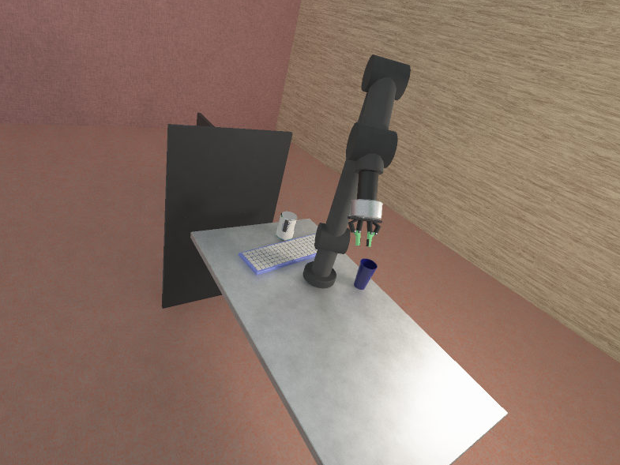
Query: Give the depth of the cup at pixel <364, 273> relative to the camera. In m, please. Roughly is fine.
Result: Maybe 1.3 meters.
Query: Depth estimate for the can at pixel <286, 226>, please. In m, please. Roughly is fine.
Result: I'd estimate 1.4 meters.
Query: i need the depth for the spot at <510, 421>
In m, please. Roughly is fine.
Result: Roughly 1.9 meters.
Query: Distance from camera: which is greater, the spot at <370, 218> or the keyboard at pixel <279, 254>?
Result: The keyboard at pixel <279, 254> is farther.
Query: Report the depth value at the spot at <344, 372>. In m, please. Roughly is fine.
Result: Close to 1.0 meters.
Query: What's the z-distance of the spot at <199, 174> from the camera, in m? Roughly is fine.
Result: 1.6 meters.
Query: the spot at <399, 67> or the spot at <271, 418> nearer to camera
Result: The spot at <399, 67> is closer to the camera.
